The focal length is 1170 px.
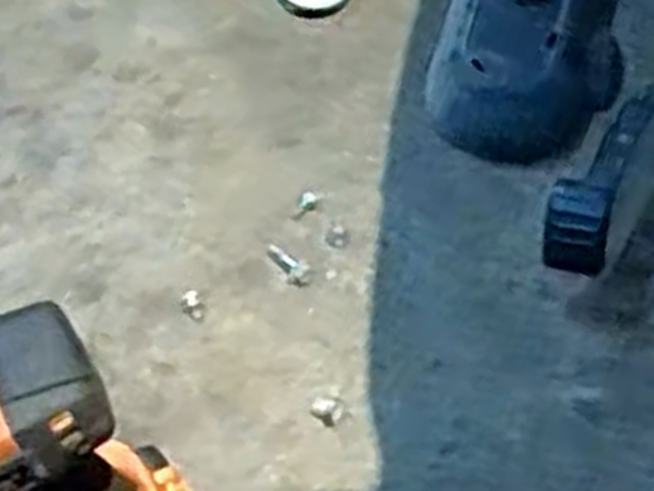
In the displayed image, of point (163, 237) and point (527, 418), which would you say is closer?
point (527, 418)

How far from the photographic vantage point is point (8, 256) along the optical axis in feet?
2.283

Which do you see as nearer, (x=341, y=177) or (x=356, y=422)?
(x=356, y=422)

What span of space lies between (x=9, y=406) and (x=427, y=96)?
405mm

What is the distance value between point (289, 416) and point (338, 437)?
1.16 inches

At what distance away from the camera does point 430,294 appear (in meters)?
0.682

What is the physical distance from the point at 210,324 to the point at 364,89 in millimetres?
188

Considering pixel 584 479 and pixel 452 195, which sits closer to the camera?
pixel 584 479

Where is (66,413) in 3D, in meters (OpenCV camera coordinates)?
(-0.087, 0.056, 0.407)

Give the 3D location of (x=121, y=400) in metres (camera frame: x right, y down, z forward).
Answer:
(-0.109, 0.083, 0.649)

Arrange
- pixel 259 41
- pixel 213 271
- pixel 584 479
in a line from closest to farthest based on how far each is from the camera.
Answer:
pixel 584 479 → pixel 213 271 → pixel 259 41

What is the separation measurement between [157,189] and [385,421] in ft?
0.668

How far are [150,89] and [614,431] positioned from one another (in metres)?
0.358

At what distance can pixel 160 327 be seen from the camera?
2.202 feet

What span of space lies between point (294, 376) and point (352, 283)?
0.068 metres

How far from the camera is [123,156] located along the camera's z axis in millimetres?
734

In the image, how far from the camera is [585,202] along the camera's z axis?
640 millimetres

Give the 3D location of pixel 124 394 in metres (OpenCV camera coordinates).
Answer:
(-0.108, 0.080, 0.651)

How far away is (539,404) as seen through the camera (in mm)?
643

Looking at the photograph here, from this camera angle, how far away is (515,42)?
2.417 feet

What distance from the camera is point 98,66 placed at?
764 millimetres

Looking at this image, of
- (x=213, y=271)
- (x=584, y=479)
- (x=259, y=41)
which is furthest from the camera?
(x=259, y=41)

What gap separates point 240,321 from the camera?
674 mm
